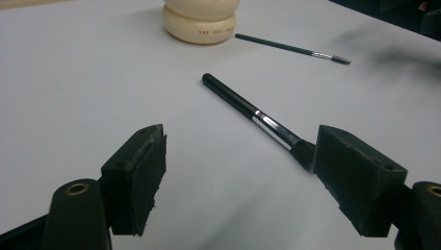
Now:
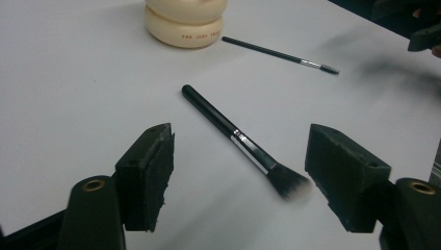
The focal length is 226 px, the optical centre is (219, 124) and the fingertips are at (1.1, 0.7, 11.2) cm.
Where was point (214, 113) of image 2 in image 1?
[235, 97]
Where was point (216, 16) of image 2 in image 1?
[230, 12]
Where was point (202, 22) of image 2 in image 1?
[217, 18]
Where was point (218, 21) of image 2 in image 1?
[232, 18]
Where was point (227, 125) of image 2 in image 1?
[248, 107]
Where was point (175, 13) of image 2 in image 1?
[191, 10]
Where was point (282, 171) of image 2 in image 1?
[305, 145]
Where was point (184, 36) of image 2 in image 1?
[201, 32]
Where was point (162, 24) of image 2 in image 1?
[180, 21]
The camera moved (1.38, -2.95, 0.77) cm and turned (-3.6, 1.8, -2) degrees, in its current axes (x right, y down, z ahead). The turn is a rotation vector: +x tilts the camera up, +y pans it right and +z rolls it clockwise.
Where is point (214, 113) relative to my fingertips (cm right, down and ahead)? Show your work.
Match in image 1: (235, 97)
Lens distortion: small
Corrected for the turn = (235, 97) rotated by (3.6, -1.8, 2) degrees = (229, 83)
Shift in y = 83 − 113 = -30 px
Pixels from centre = 83 − 124 = -41 px
Depth = (focal length × move down − pixels from centre × move ahead) / shift = (226 × (-2.95) − (-41) × 0.77) / (-30) = (-666.7 − (-31.57)) / (-30) = -635.13 / (-30) = 21.2 cm
Right of the camera = (x − centre x) × depth / focal length = (214 − 219) × 21.2 / 226 = -0.5 cm
Down from the camera = (y − centre y) × depth / focal length = (113 − 124) × 21.2 / 226 = -1.0 cm
From the fingertips = (right, down, depth) − fingertips = (-0.5, -1.0, 21.2) − (1.1, 0.7, 11.2) = (-1.6, -1.7, 10.0) cm
Between the fingers? no
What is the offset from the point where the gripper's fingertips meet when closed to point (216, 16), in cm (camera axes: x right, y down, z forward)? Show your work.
Match in image 1: (230, 12)
Lens distortion: small
Corrected for the turn = (230, 12) rotated by (3.6, -1.8, 2) degrees = (227, -6)
Shift in y = -6 − 16 = -22 px
Pixels from centre = -6 − 124 = -130 px
Depth = (focal length × move down − pixels from centre × move ahead) / shift = (226 × (-2.95) − (-130) × 0.77) / (-22) = (-666.7 − (-100.1)) / (-22) = -566.6 / (-22) = 25.8 cm
Right of the camera = (x − centre x) × depth / focal length = (216 − 219) × 25.8 / 226 = -0.3 cm
Down from the camera = (y − centre y) × depth / focal length = (16 − 124) × 25.8 / 226 = -12.3 cm
From the fingertips = (right, down, depth) − fingertips = (-0.3, -12.3, 25.8) − (1.1, 0.7, 11.2) = (-1.4, -13.0, 14.6) cm
Between the fingers? no
